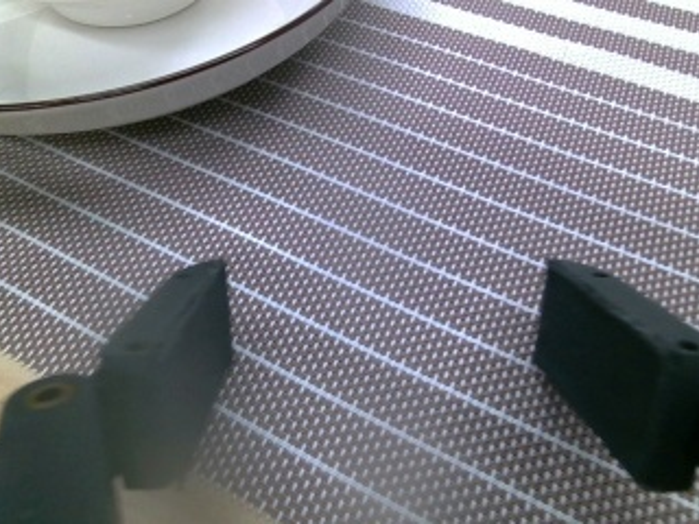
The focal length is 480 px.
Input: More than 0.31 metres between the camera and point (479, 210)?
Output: no
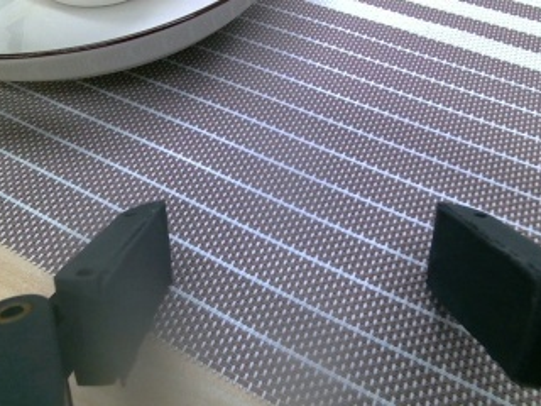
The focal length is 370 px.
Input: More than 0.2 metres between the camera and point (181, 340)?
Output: no
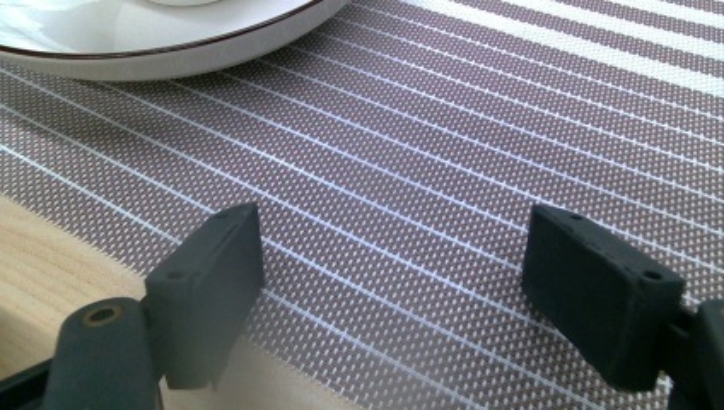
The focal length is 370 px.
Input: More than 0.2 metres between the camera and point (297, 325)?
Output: no
